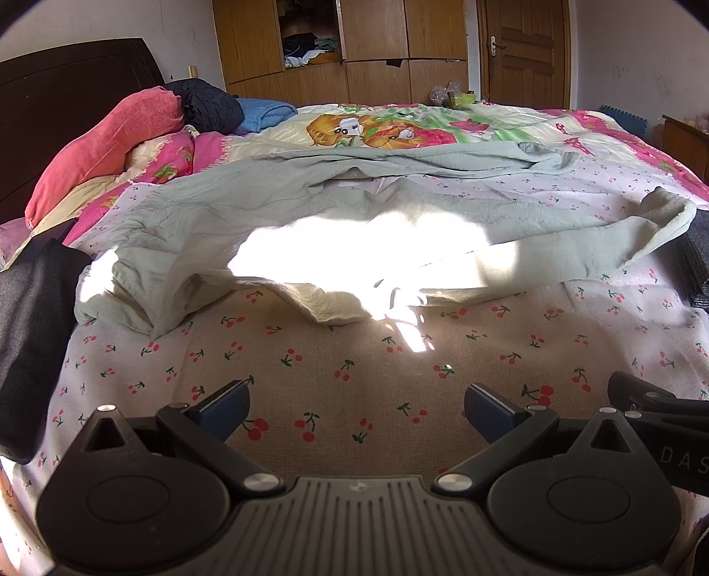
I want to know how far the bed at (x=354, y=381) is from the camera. 176 mm
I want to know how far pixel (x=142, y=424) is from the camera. 78 mm
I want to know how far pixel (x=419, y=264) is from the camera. 233 mm
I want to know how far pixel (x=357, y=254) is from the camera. 248 mm
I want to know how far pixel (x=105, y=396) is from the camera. 178 mm
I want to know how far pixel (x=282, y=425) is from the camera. 158 mm
